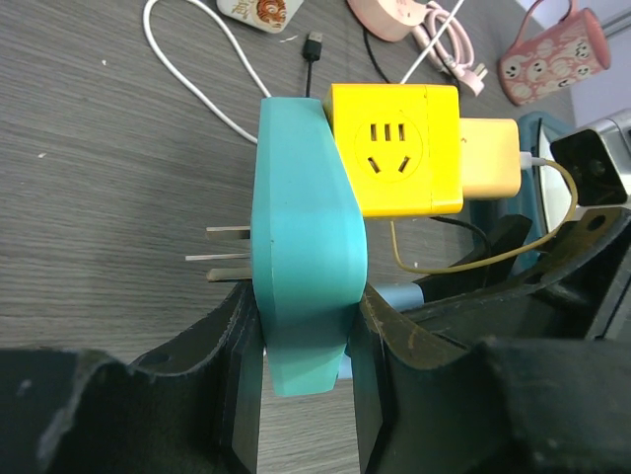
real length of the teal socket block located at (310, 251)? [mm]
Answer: 134mm
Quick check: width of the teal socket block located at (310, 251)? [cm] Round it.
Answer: 3cm
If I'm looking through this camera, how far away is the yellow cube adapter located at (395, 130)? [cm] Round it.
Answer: 17cm
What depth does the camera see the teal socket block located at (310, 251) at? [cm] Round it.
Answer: 11cm
